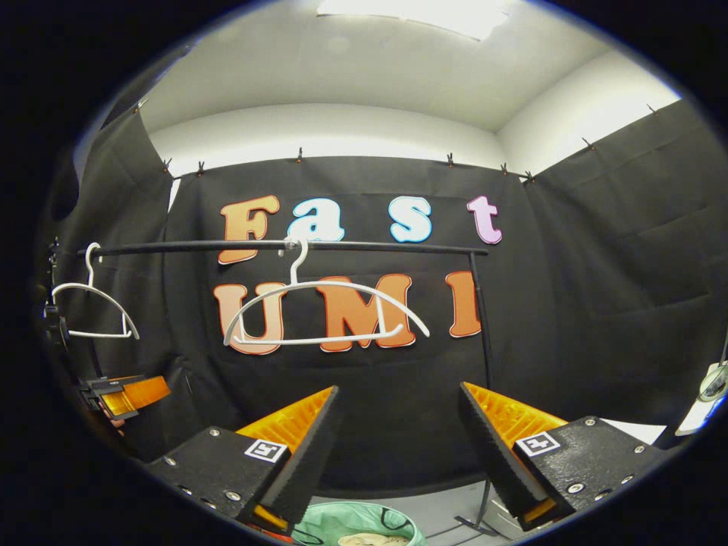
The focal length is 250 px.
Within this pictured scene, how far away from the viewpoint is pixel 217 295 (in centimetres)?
87.6

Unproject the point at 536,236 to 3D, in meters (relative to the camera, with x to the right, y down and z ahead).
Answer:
(1.014, -0.260, 1.158)

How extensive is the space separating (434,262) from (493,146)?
2.31 m

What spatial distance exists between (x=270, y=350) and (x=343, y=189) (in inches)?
34.44

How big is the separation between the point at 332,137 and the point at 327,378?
208.2cm

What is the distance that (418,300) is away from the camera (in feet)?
3.26

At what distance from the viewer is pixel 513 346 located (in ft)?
3.22

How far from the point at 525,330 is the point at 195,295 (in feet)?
5.22

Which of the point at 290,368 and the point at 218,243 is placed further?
the point at 290,368

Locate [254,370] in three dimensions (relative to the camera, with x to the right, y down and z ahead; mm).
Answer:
(-460, 440, 842)

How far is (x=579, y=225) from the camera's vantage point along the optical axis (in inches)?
36.59

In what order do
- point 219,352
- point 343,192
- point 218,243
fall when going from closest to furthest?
point 218,243 → point 219,352 → point 343,192

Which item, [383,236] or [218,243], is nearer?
[218,243]

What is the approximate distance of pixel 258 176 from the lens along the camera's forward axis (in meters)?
1.07

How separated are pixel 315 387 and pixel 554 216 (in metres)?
1.67

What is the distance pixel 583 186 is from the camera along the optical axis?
2.865 ft

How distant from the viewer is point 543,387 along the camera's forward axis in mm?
925

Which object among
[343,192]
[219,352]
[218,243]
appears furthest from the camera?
[343,192]

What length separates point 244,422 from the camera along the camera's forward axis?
30.60 inches

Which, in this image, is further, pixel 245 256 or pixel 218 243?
pixel 245 256

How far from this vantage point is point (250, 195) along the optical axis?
3.407 ft

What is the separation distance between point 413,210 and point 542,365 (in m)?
1.18

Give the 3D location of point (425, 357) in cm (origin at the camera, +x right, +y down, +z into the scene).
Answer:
(24.8, 40.1, 92.9)
